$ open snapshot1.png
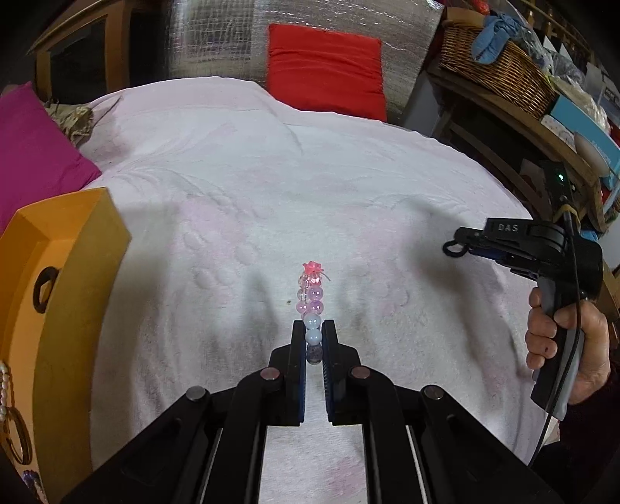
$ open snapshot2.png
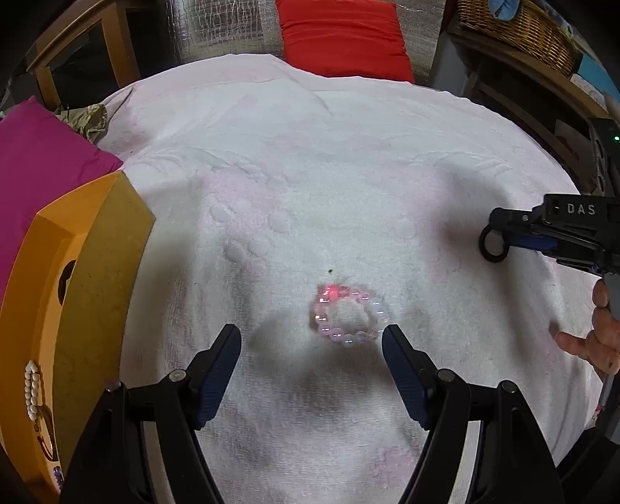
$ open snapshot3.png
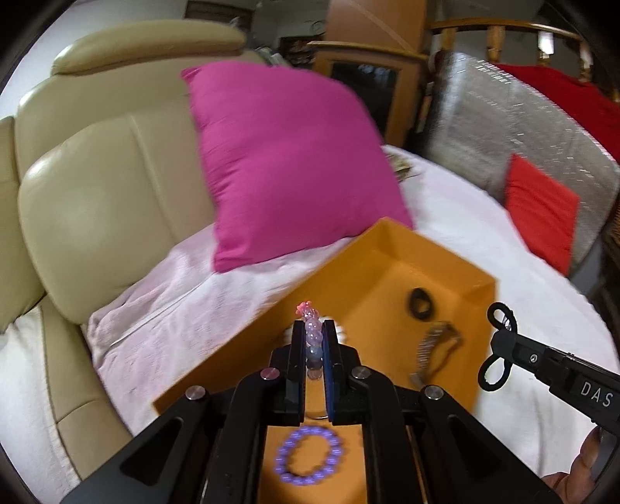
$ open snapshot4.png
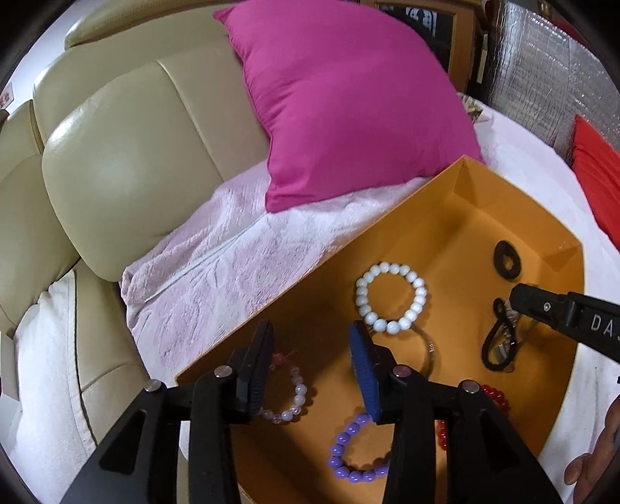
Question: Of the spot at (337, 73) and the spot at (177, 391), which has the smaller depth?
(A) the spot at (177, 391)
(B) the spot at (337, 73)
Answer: A

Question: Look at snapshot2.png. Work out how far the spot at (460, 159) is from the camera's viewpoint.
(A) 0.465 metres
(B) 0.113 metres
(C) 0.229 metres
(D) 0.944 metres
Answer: C

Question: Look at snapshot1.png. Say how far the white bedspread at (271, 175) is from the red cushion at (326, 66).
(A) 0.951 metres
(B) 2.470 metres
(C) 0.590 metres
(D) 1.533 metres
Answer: C

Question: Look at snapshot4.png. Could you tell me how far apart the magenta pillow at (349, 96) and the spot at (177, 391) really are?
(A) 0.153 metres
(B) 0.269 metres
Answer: B

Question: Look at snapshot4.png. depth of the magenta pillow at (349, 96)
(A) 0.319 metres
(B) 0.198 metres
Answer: B

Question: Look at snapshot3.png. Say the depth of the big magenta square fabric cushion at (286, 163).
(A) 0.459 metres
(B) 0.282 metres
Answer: B

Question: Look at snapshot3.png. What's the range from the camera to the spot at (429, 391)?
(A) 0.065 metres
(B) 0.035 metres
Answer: A

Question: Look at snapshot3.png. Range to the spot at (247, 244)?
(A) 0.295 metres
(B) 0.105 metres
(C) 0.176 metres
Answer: A

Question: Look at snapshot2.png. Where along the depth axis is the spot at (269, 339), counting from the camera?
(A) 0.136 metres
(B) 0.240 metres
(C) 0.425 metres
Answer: A

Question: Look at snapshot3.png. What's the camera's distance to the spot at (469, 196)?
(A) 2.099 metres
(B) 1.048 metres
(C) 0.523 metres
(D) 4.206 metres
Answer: C

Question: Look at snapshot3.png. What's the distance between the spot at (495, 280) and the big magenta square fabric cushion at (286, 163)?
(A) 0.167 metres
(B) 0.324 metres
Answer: B

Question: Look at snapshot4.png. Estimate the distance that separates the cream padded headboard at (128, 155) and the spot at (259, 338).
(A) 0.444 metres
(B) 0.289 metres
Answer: B

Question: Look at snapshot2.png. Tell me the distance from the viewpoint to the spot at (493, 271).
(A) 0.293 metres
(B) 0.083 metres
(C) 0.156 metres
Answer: C

